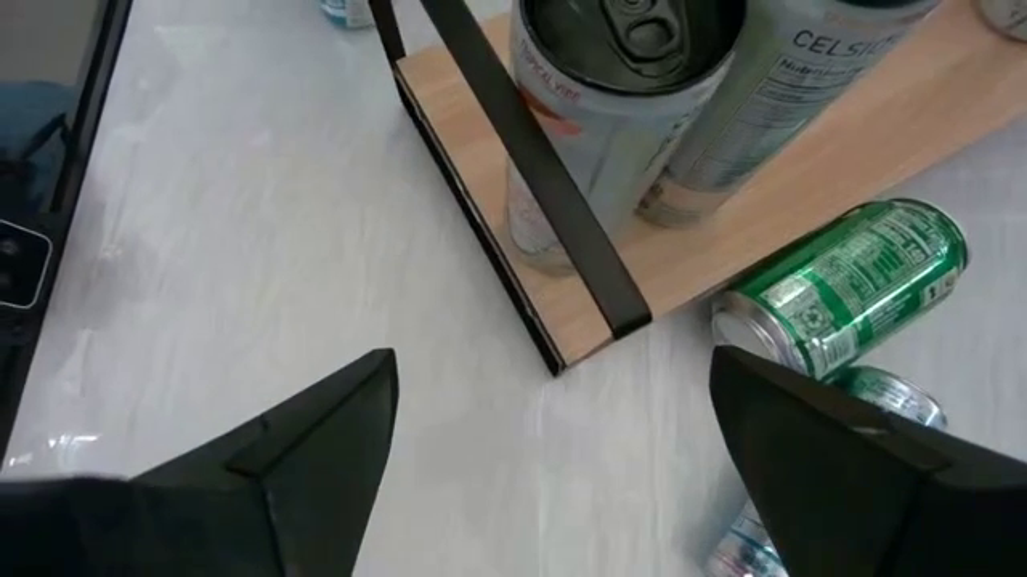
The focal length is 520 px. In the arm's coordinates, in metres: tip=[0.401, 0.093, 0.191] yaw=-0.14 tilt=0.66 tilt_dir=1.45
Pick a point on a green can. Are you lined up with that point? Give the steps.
Green can: pixel (868, 273)
Where the gripper would land, going straight down: (531, 421)
Gap right in the picture ≈ 0.163 m
Gap up in the picture ≈ 0.066 m
Picture right, in the arm's axes = (cos(yaw), sin(yaw)) = (cos(-0.14), sin(-0.14)) = (0.990, -0.140)
Picture up, in the arm's axes = (-sin(yaw), cos(yaw)) = (0.140, 0.990)
Move = gap right × picture right + gap up × picture up = 0.163 × (0.990, -0.140) + 0.066 × (0.140, 0.990) = (0.171, 0.043) m
Goal = tip + move = (0.401, 0.093) + (0.171, 0.043) = (0.572, 0.136) m
Length of the move = √(0.171² + 0.043²) = 0.176 m
Lined up (within 0.02 m)? 0.176 ≥ 0.02, so no
